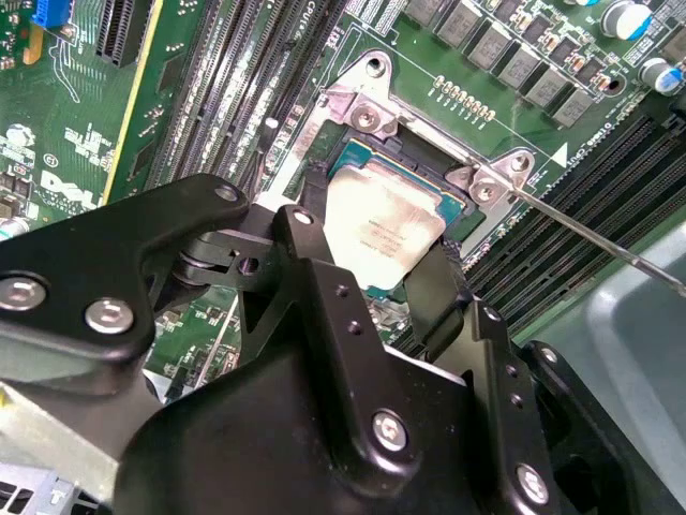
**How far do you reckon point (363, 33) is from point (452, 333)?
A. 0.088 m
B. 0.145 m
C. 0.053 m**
A. 0.088 m

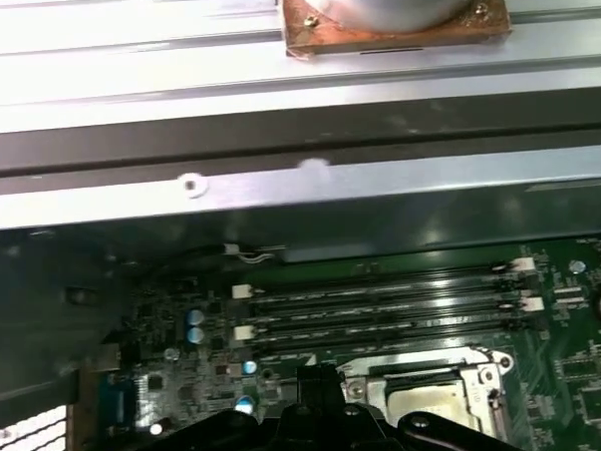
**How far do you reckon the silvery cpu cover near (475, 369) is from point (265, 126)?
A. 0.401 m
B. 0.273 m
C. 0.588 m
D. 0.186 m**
D. 0.186 m

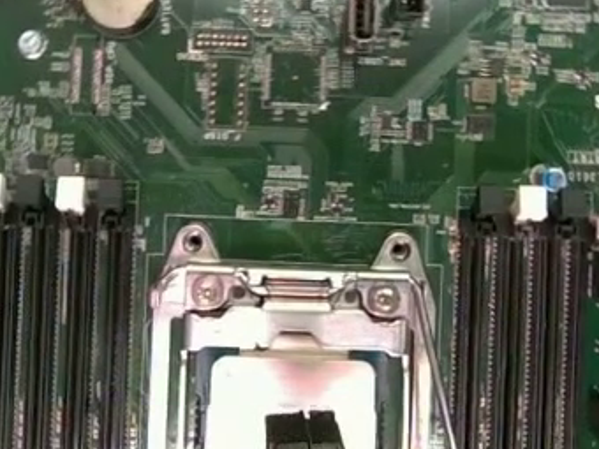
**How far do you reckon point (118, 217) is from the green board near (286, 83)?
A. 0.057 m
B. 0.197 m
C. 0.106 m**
A. 0.057 m

